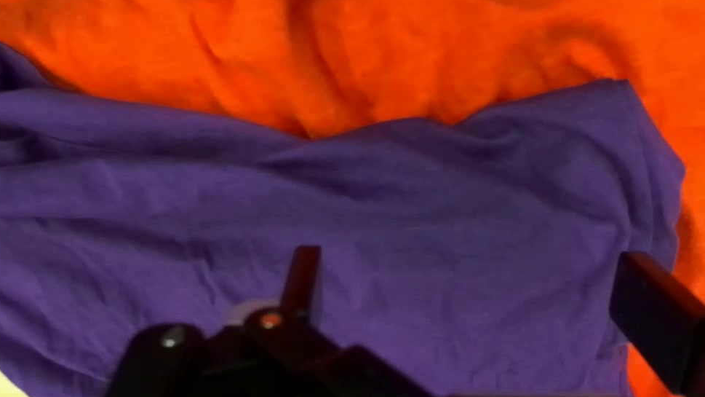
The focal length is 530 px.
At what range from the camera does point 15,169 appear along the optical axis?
0.248 m

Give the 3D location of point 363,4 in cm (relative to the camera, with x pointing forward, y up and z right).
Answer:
(21.4, 7.7, 0.5)

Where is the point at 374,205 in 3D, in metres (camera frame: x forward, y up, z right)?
(0.235, -0.003, 0.010)

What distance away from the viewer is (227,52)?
22.6 cm

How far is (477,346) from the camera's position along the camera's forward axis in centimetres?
26.6

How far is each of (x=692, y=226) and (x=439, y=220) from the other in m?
0.115

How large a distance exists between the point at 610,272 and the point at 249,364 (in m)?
0.184

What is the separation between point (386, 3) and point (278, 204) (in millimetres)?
97

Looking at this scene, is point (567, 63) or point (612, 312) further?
point (567, 63)

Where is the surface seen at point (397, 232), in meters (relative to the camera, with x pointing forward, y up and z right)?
(0.242, -0.016, 0.021)

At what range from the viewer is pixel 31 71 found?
24.3cm

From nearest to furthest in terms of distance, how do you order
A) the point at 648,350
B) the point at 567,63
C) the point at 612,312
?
the point at 648,350 → the point at 612,312 → the point at 567,63

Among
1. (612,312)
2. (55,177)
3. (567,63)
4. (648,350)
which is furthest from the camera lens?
(55,177)

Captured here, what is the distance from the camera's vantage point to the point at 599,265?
0.232m

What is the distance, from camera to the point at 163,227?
25.6 centimetres

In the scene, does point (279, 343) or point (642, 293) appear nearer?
point (279, 343)

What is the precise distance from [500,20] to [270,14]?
91 millimetres

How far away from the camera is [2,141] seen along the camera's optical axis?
25.1 cm

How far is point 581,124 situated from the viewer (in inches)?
8.26

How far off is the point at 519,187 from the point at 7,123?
0.230m

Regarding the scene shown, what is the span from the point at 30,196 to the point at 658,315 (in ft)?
0.838

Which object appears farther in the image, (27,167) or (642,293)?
(27,167)

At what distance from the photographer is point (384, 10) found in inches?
8.38
